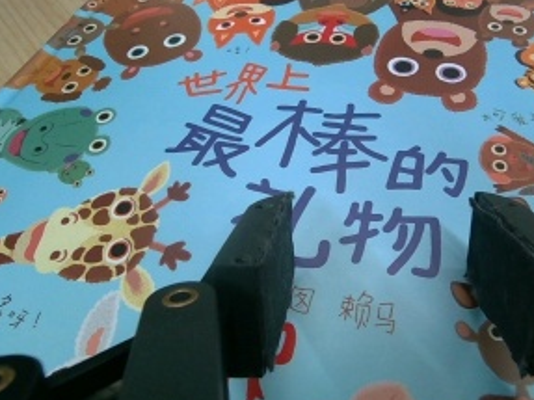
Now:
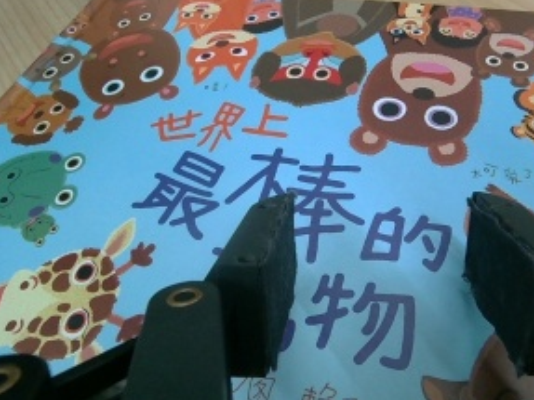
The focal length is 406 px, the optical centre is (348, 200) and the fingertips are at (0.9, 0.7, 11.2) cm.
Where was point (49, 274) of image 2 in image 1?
[88, 210]
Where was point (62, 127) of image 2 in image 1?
[90, 86]
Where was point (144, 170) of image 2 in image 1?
[174, 120]
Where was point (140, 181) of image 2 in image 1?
[171, 130]
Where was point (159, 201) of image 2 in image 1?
[191, 146]
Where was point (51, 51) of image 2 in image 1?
[73, 22]
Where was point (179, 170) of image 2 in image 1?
[209, 120]
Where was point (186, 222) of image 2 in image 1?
[219, 163]
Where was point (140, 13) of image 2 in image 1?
out of view
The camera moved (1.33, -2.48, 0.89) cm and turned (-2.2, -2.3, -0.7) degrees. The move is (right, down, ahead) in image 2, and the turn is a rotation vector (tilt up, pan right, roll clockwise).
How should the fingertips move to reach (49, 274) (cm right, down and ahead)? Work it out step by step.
In image 1: (88, 210)
Lens distortion: small
Corrected for the turn = (88, 210) rotated by (2.2, 2.3, 0.7) degrees = (110, 191)
Parallax in y = 191 − 274 = -83 px
Pixels from centre = 191 − 200 = -9 px
Depth = (focal length × move down − pixels from centre × move ahead) ÷ parallax = (406 × (-2.48) − (-9) × 0.89) ÷ (-83) = (-1006.88 − (-8.01)) ÷ (-83) = -998.87 ÷ (-83) = 12.0 cm
Right of the camera ≈ -9.0 cm
Down from the camera ≈ 2.2 cm
Offset = (right, down, depth) − fingertips = (-9.0, 2.2, 12.0) − (0.9, 0.7, 11.2) = (-9.9, 1.5, 0.8) cm
Would closing now pinch that exact spot? no
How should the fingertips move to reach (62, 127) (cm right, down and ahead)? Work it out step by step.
In image 1: (90, 86)
Lens distortion: small
Corrected for the turn = (90, 86) rotated by (2.2, 2.3, 0.7) degrees = (111, 69)
Parallax in y = 69 − 127 = -58 px
Pixels from centre = 69 − 200 = -131 px
Depth = (focal length × move down − pixels from centre × move ahead) ÷ parallax = (406 × (-2.48) − (-131) × 0.89) ÷ (-58) = (-1006.88 − (-116.59)) ÷ (-58) = -890.29 ÷ (-58) = 15.3 cm
Right of the camera ≈ -10.9 cm
Down from the camera ≈ -2.8 cm
Offset = (right, down, depth) − fingertips = (-10.9, -2.8, 15.3) − (0.9, 0.7, 11.2) = (-11.8, -3.5, 4.1) cm
Would closing now pinch that exact spot? no
